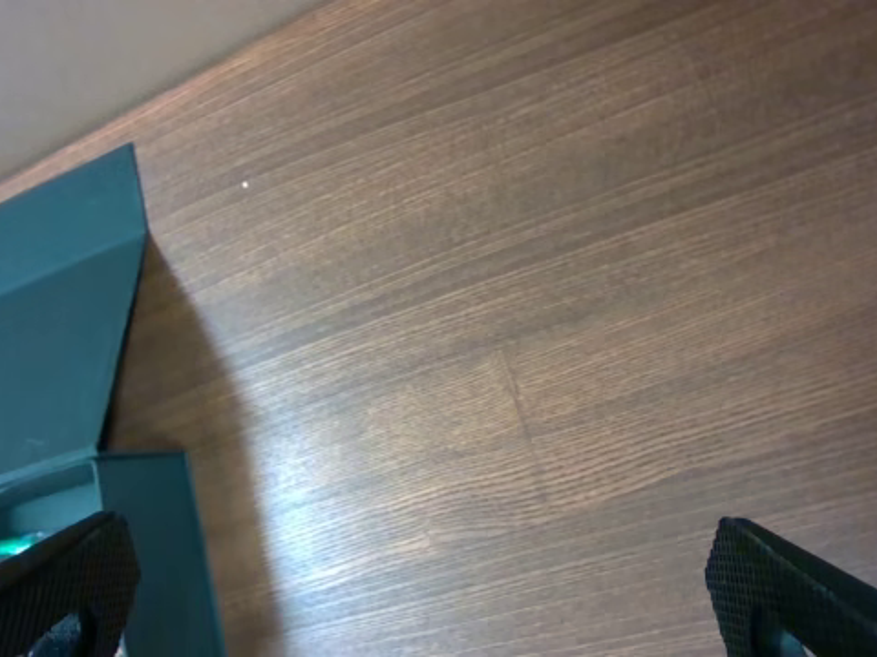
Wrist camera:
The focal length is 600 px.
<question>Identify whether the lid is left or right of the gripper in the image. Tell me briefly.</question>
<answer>My answer: left.</answer>
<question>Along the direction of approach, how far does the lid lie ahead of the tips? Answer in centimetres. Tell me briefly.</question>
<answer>The lid is 24.5 cm ahead.</answer>
